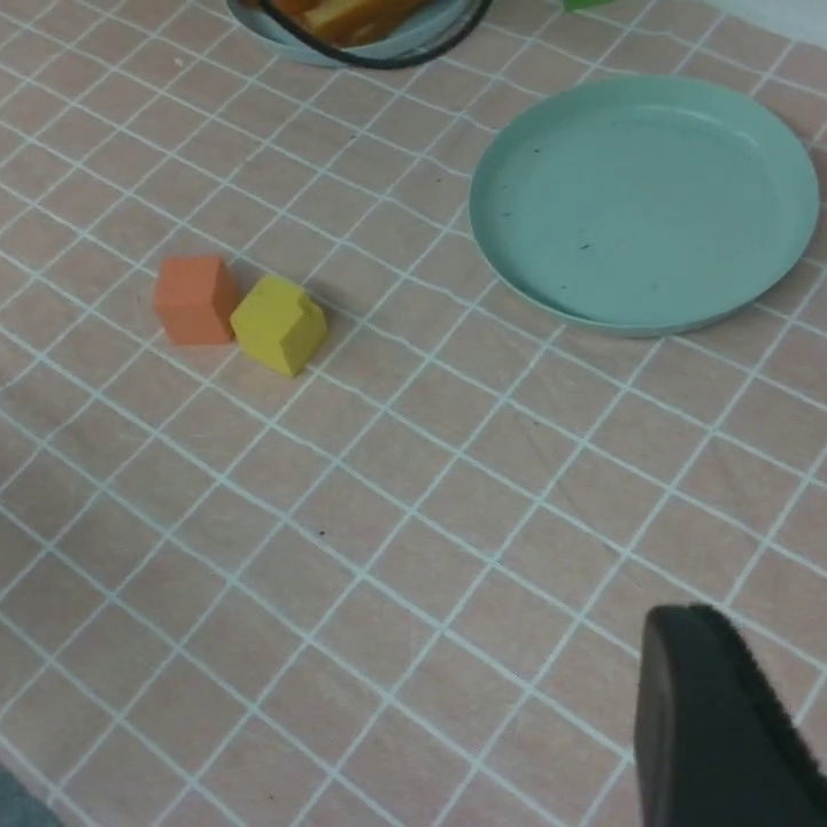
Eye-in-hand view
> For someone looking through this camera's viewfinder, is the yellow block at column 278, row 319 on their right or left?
left
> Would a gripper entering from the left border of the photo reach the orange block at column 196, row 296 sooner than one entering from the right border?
yes
